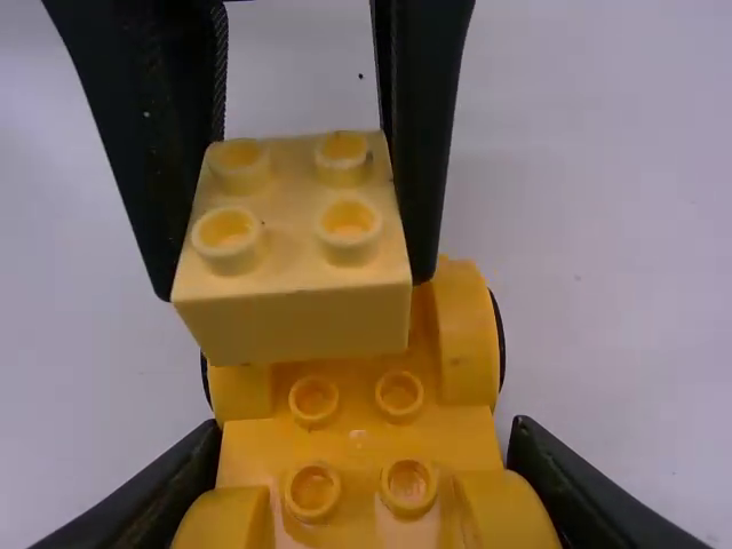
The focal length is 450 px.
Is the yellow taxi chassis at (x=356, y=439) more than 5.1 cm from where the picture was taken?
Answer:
yes
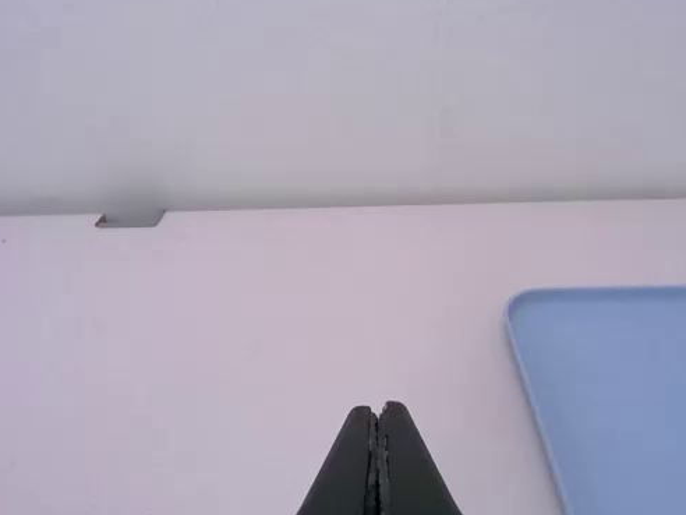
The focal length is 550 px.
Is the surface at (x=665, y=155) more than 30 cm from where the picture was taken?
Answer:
yes
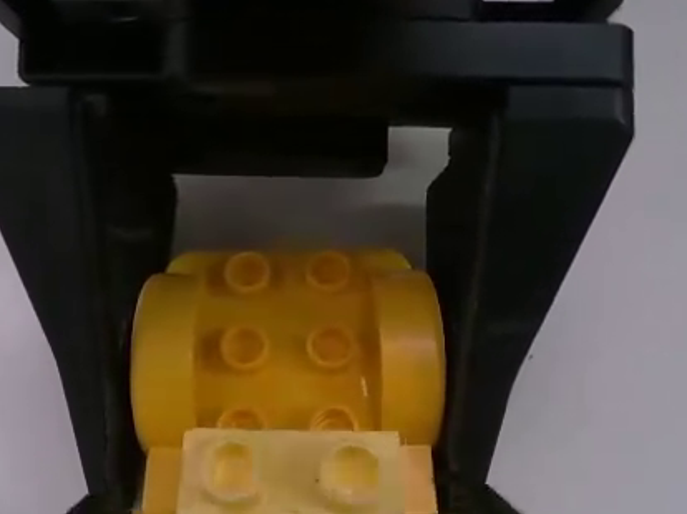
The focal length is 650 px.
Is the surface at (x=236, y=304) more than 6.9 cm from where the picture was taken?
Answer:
yes
